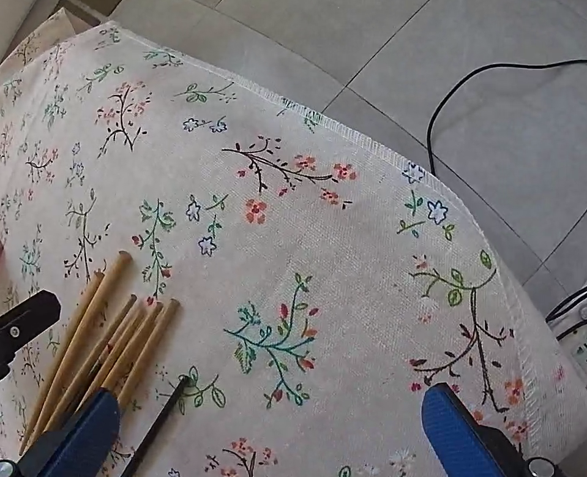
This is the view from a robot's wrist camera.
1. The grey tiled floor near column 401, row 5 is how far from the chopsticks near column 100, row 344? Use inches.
~19.5 in
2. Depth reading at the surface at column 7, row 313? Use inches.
~5.6 in
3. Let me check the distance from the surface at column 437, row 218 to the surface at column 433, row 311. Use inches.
~1.5 in
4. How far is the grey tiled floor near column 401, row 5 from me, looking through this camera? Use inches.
~16.1 in
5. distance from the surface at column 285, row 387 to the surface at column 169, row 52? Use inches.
~9.2 in
